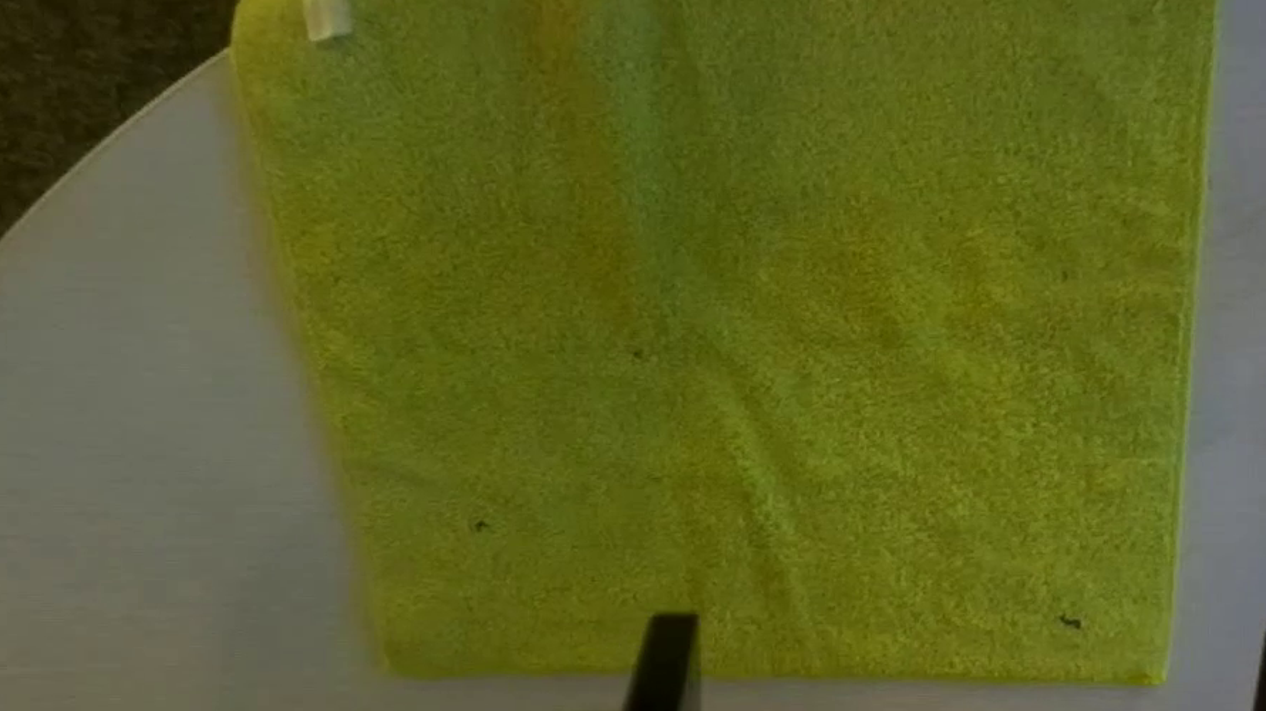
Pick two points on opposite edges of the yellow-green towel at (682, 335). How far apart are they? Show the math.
Physical size ≈ 36.8 cm
Opposite edges: (300, 335), (1188, 335)
Apparent size = 1188 − 300 = 888 px
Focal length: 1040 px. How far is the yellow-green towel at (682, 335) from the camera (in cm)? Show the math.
Distance from the camera = focal length × physical size ÷ apparent size = 1040 × 36.8 ÷ 888 = 43.1 cm
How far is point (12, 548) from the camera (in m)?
0.49
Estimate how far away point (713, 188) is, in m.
0.41
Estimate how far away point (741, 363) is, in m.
0.43
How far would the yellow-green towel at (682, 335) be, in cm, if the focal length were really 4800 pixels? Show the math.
Distance from the camera = focal length × physical size ÷ apparent size = 4800 × 36.8 ÷ 888 = 198.9 cm
